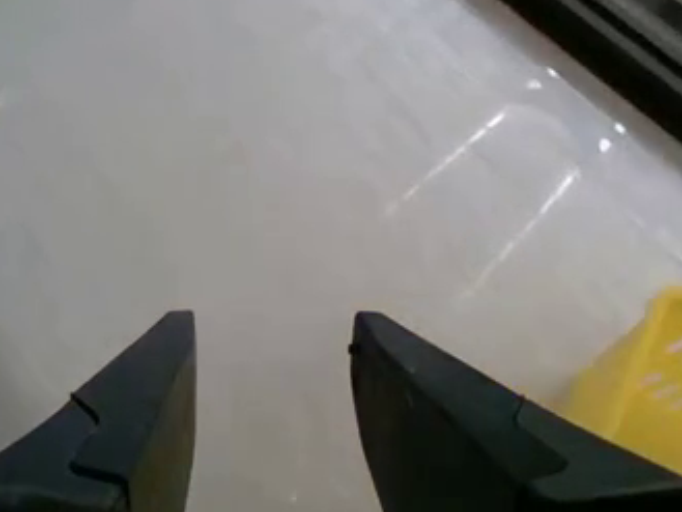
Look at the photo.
Q1. Straight-line distance, the point at (293, 231) to the point at (552, 222)?
a. 24 millimeters
b. 50 millimeters
c. 105 millimeters
A1. c

Q2. How far into the scene is the point at (311, 434), counting from the camera?
a. 237 millimeters
b. 477 millimeters
A2. a

Q3. The point at (641, 160) or the point at (293, 231): which one is nearer the camera?
a. the point at (641, 160)
b. the point at (293, 231)
A3. b

Q4. Range to the point at (160, 63)?
a. 273 millimeters
b. 446 millimeters
A4. a

Q5. Compute the depth of the point at (110, 392) in camera coordinates.
a. 74 millimeters
b. 140 millimeters
A5. a

